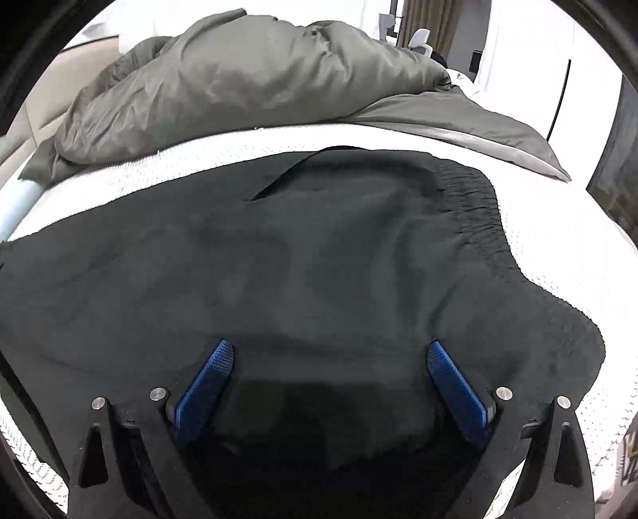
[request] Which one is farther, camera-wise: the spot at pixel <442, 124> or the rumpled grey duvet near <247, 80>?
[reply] the spot at pixel <442, 124>
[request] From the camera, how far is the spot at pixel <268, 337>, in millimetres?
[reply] roughly 117 mm
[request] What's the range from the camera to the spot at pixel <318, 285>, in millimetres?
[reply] roughly 133 mm
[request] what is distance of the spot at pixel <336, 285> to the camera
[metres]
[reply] roughly 0.133 m
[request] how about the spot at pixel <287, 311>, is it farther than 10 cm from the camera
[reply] yes
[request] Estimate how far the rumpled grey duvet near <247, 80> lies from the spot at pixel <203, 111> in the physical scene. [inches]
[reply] roughly 4.1 in
